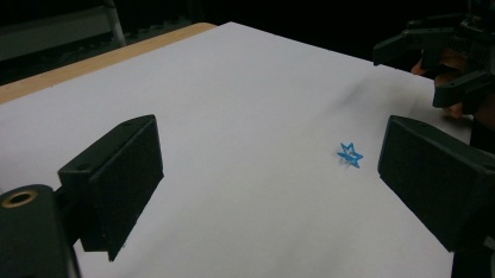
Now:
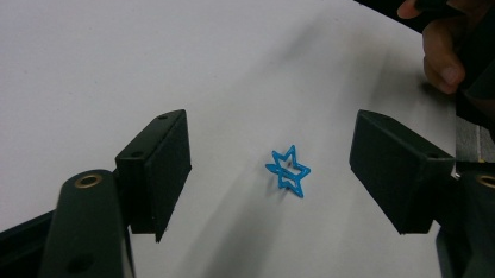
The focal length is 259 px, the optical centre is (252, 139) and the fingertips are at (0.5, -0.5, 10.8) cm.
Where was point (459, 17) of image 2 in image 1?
[454, 72]
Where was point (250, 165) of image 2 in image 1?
[327, 153]
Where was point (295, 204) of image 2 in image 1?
[355, 171]
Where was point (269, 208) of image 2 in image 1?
[339, 172]
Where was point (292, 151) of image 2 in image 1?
[351, 145]
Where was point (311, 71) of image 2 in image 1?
[361, 109]
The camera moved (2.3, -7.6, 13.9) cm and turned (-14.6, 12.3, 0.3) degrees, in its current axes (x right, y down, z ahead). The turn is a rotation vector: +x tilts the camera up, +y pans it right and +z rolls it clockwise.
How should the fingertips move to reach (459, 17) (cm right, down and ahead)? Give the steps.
Same point in image 1: (454, 72)
Lens distortion: small
With the camera's turn undone = (454, 72) rotated by (14.6, -12.3, -0.3) degrees = (390, 9)
Disparity in x = 390 - 459 = -69 px
Pixels from centre = 390 - 252 = 138 px
Depth = (focal length * move right - pixels from centre * move ahead) / disparity = (259 * 2.3 - 138 * 13.9) / (-69) = (595.7 - 1918.2) / (-69) = -1322.5 / (-69) = 19.2 cm
Right of the camera ≈ 15.6 cm
Down from the camera ≈ -9.1 cm
Offset = (right, down, depth) - fingertips = (15.6, -9.1, 19.2) - (0.5, -0.5, 10.8) = (15.1, -8.6, 8.4) cm
Would closing now pinch that exact spot? no
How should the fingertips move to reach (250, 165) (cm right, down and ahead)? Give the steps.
Same point in image 1: (327, 153)
Lens distortion: small
With the camera's turn undone = (327, 153) rotated by (14.6, -12.3, -0.3) degrees = (270, 87)
Disparity in y = 87 - 165 = -78 px
Pixels from centre = 87 - 139 = -52 px
Depth = (focal length * move down - pixels from centre * move ahead) / disparity = (259 * (-7.6) - (-52) * 13.9) / (-78) = (-1968.4 - (-722.8)) / (-78) = -1245.6 / (-78) = 16.0 cm
Right of the camera = (x - centre x) * depth / focal length = (250 - 252) * 16.0 / 259 = -0.1 cm
Down from the camera = (y - centre y) * depth / focal length = (165 - 139) * 16.0 / 259 = 1.6 cm
Offset = (right, down, depth) - fingertips = (-0.1, 1.6, 16.0) - (0.5, -0.5, 10.8) = (-0.6, 2.1, 5.2) cm
Would closing now pinch that exact spot? no
